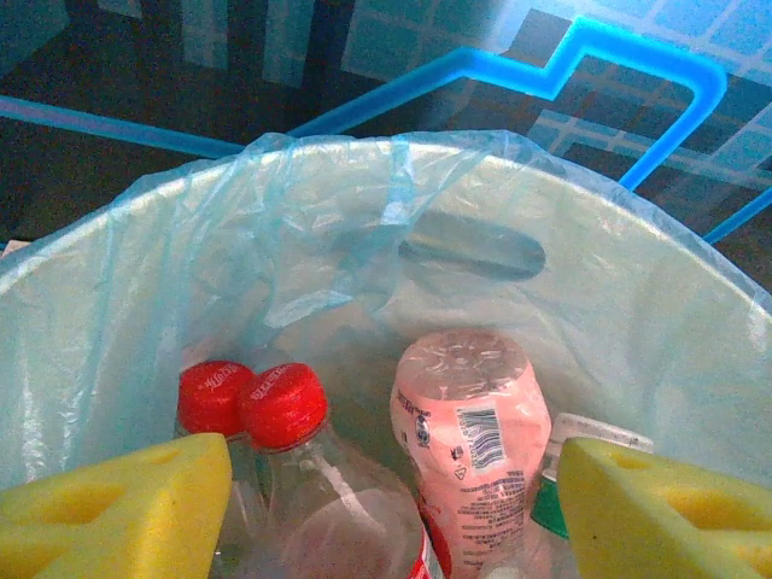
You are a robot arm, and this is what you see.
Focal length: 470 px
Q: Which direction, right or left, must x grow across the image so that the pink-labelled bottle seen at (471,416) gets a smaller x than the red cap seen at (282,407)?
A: left
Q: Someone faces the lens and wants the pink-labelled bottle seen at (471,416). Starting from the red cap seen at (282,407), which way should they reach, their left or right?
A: left
